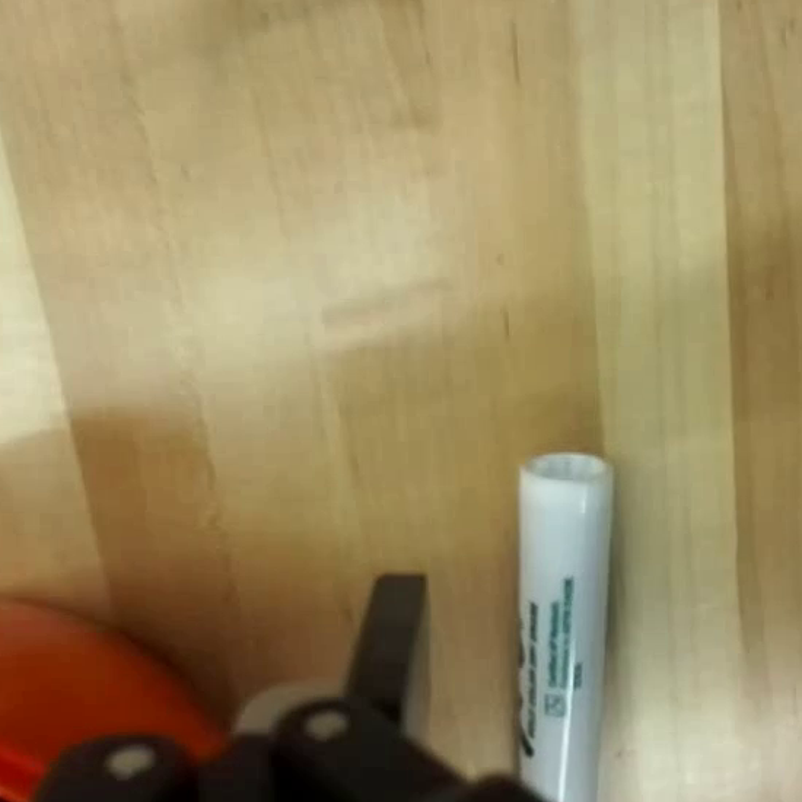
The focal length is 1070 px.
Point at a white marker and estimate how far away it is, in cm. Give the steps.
Location: (566, 481)
Opposite edges: (521, 638), (604, 638)
Size in the image = 604 − 521 = 83 px
True size ≈ 1.7 cm
Depth = focal length × true size / size in the image = 1070 × 1.7 / 83 = 21.9 cm
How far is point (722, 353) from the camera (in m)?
0.21
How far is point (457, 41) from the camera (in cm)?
19.4
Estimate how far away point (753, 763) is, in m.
0.24
